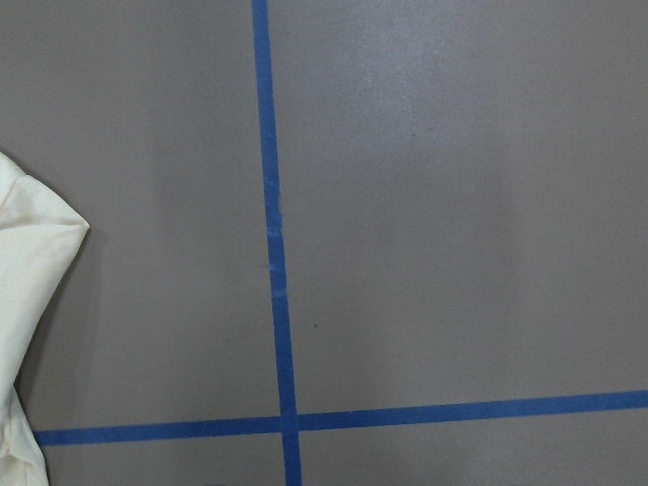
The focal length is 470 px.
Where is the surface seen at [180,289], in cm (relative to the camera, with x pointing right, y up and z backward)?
(-9.1, -3.0, -29.3)

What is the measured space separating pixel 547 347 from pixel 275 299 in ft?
0.534

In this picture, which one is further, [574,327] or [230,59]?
[230,59]

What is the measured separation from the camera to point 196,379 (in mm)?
289

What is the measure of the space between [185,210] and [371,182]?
0.118m

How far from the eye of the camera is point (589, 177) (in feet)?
0.904

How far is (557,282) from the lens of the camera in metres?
0.274

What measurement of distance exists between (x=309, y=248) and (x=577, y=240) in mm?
158

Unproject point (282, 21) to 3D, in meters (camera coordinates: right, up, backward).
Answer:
(-0.027, 0.139, -0.296)

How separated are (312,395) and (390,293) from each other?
7.8 centimetres

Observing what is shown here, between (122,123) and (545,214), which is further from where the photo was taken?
(122,123)

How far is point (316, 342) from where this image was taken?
284 mm

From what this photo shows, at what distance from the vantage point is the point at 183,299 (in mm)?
293

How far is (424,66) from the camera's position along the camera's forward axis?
0.287 meters

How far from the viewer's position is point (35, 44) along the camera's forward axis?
12.24 inches

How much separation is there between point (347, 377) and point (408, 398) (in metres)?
0.038

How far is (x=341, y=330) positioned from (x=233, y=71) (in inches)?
6.95

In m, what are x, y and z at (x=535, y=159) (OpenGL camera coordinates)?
(0.125, 0.049, -0.279)

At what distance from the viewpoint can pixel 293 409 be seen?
28.3cm

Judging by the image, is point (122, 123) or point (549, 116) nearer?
point (549, 116)

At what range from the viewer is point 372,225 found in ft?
0.935
